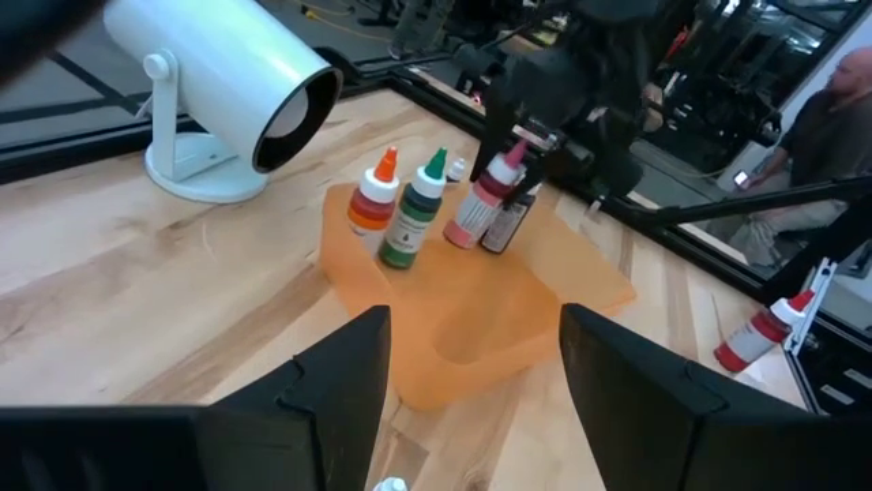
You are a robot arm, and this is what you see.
Which way, left or right, should the robot turn its wrist to bring the white cylinder @ [233, 75] to the middle of the picture?
Options: left | right
left

Would the white cylinder @ [233, 75] be in the half of this photo touching the neighbouring image if the neighbour went on the left?
Options: yes | no
yes

